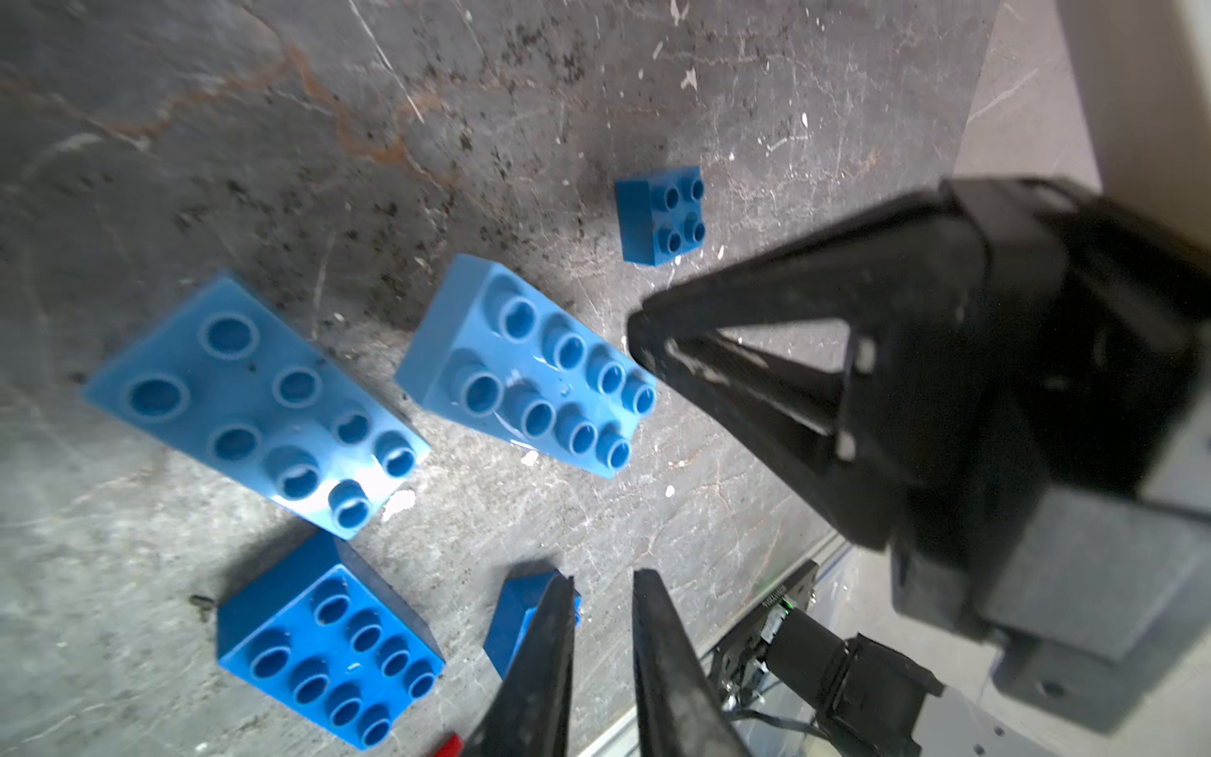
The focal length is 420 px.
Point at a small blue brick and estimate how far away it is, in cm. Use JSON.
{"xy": [321, 637], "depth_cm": 11.9}
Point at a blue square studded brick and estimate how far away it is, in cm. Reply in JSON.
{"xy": [224, 385], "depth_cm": 9.1}
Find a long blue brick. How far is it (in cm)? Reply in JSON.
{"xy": [523, 590], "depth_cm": 18.4}
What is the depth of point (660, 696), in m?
0.068
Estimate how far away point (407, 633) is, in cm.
13.7
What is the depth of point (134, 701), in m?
0.110
